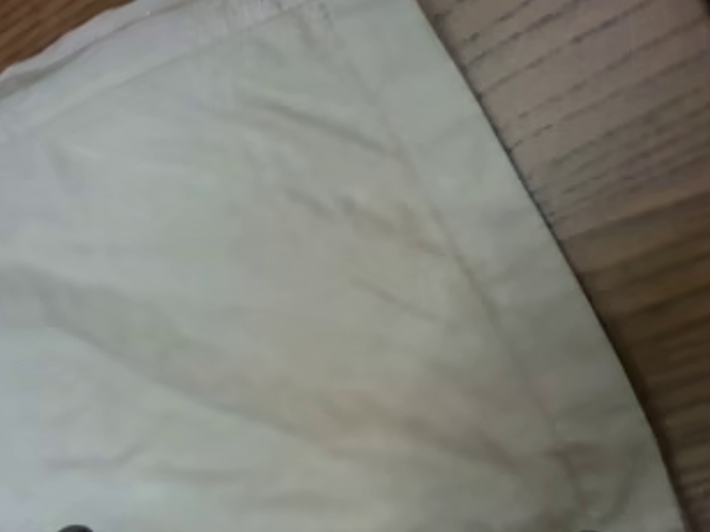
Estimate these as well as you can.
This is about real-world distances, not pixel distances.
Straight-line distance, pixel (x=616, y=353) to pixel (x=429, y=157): 87 mm.
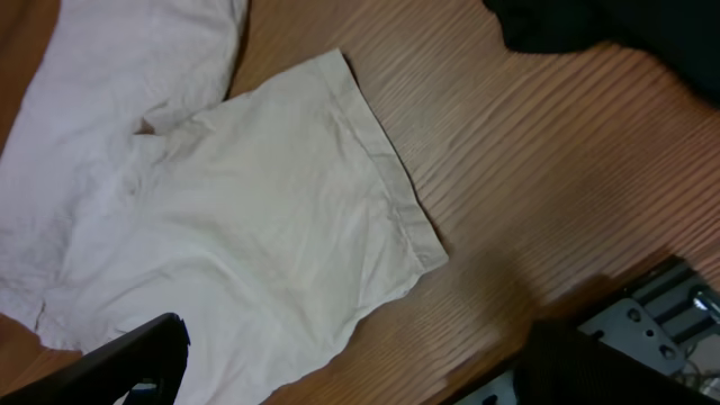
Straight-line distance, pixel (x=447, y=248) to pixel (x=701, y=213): 214 mm.
